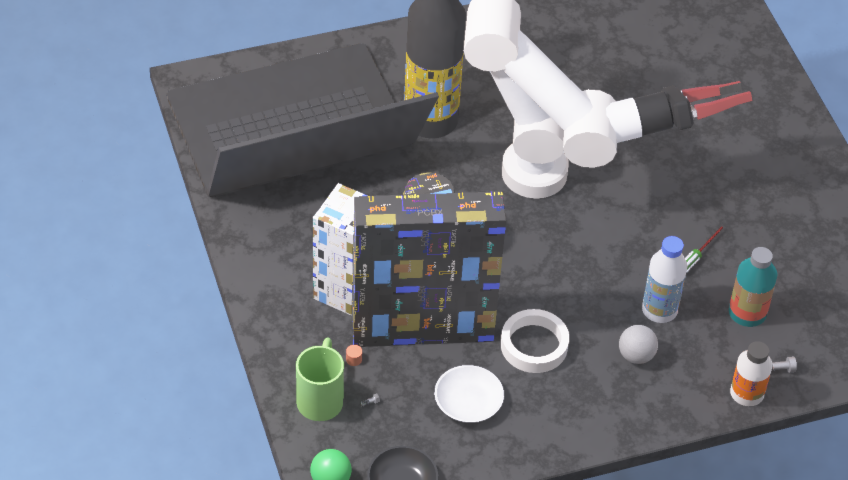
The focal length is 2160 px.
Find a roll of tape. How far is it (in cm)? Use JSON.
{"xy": [538, 320], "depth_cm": 318.3}
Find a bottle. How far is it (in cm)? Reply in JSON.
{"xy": [665, 282], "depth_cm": 313.0}
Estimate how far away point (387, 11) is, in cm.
451.8
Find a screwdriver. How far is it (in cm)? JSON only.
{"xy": [697, 253], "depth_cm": 327.0}
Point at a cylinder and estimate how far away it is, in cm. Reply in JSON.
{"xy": [354, 355], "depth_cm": 312.0}
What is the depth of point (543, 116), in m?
3.24
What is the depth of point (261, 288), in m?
3.22
